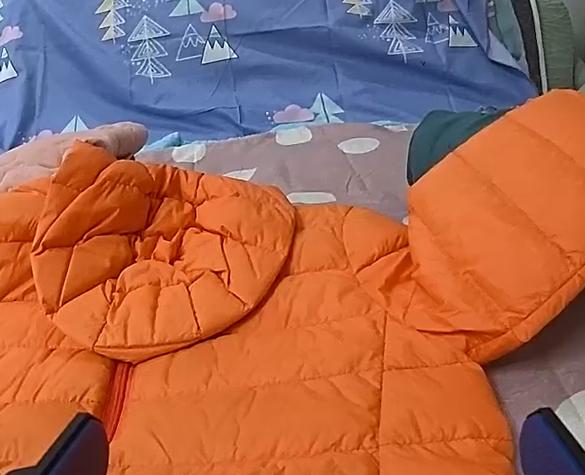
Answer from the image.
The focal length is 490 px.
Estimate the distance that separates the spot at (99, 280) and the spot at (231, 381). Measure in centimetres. The distance is about 14.4 cm.
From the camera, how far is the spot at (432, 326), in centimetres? The camera is 29.1 cm from the spot at (432, 326).
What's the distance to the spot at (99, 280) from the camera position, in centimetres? It's 35.9 cm away.
